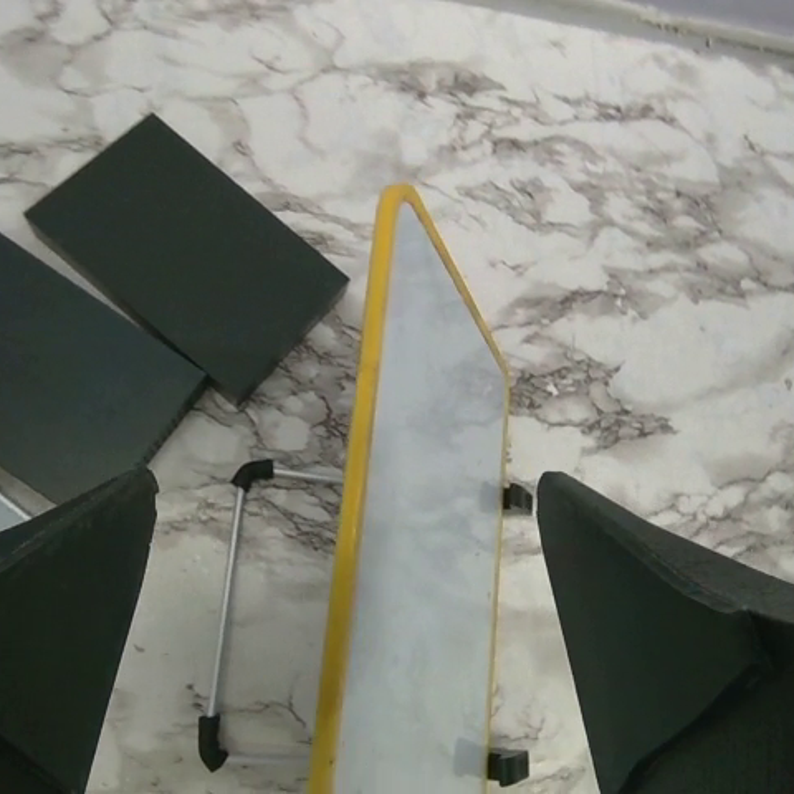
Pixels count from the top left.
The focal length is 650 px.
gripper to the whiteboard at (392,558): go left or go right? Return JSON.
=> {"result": "right"}
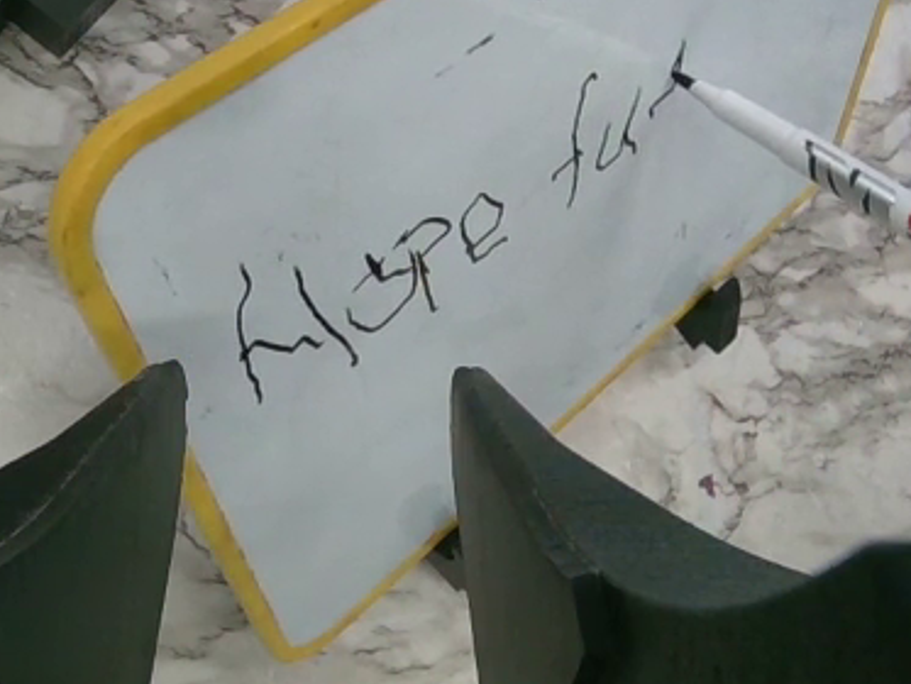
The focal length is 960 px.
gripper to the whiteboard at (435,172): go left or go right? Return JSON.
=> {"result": "right"}
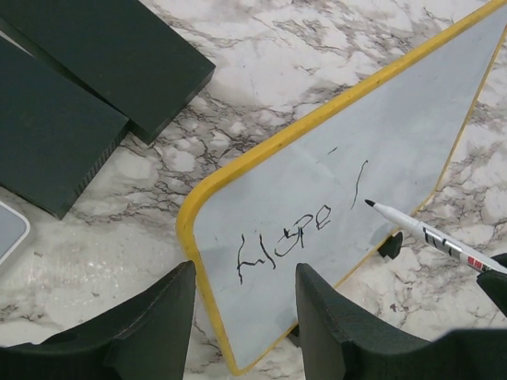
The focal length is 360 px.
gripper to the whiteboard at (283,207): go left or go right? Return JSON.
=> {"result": "right"}
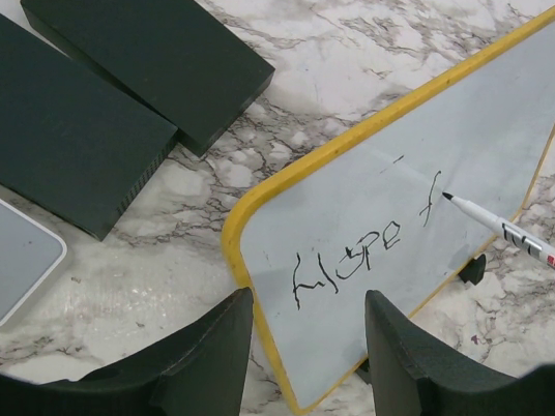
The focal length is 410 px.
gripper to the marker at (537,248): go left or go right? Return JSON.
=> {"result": "right"}
